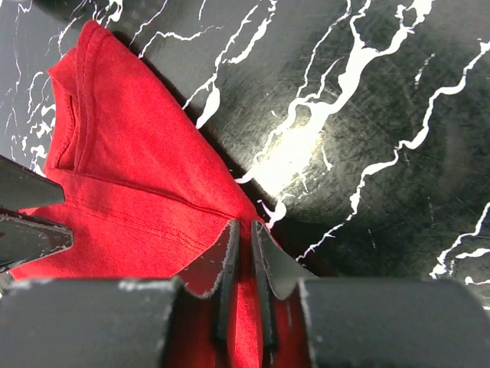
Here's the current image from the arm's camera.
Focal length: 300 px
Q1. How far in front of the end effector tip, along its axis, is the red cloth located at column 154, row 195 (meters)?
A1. Looks like 0.030 m.

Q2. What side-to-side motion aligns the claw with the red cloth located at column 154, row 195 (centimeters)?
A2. Estimate: 5.4 cm to the left.

